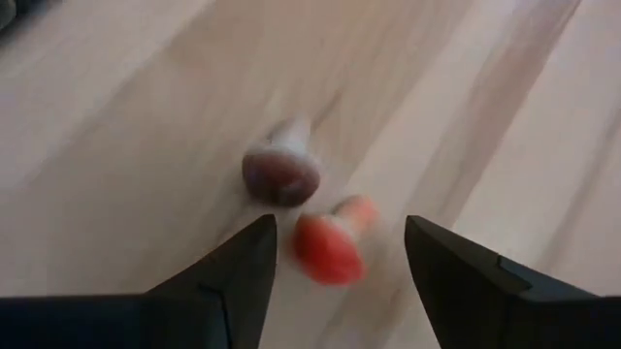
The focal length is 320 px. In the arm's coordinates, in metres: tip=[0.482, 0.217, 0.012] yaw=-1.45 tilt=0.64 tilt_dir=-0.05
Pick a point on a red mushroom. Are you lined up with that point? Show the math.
Red mushroom: at (328, 233)
Where the gripper would land if lowered vertically: (344, 230)
Gap right in the picture ≈ -0.008 m
Gap up in the picture ≈ -0.002 m
Picture right, in the arm's axes = (cos(yaw), sin(yaw)) = (cos(-1.45), sin(-1.45)) = (0.121, -0.993)
Picture up, in the arm's axes = (-sin(yaw), cos(yaw)) = (0.993, 0.121)
Move = gap right × picture right + gap up × picture up = -0.008 × (0.121, -0.993) + (-0.002) × (0.993, 0.121) = (-0.003, 0.008) m
Goal = tip + move = (0.482, 0.217) + (-0.003, 0.008) = (0.479, 0.225) m
Distance to move = √((-0.003)² + 0.008²) = 0.009 m
Lined up (within 0.02 m)? 0.009 < 0.02, so yes
